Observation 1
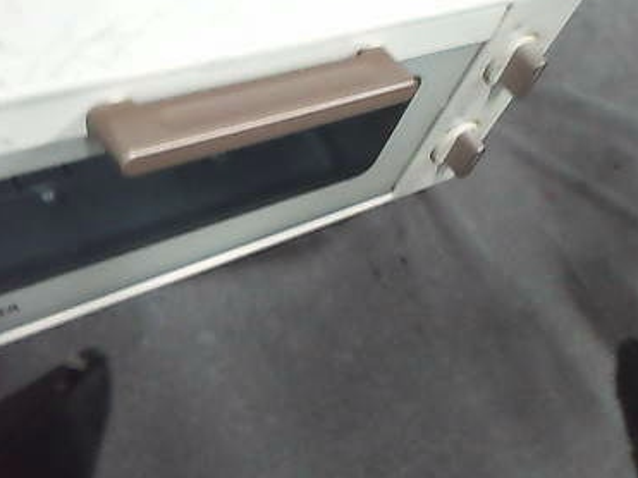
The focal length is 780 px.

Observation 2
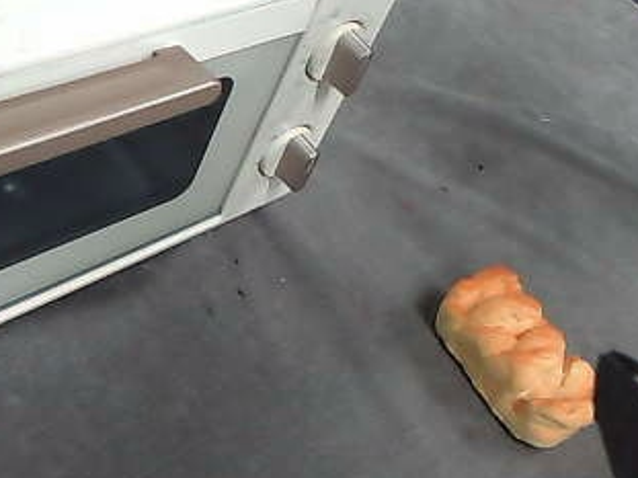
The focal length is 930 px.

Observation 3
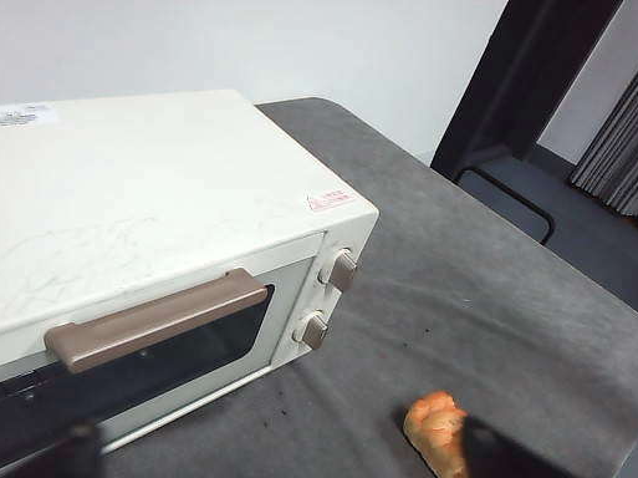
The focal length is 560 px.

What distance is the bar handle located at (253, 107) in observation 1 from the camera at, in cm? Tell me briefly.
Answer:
About 29 centimeters from the camera.
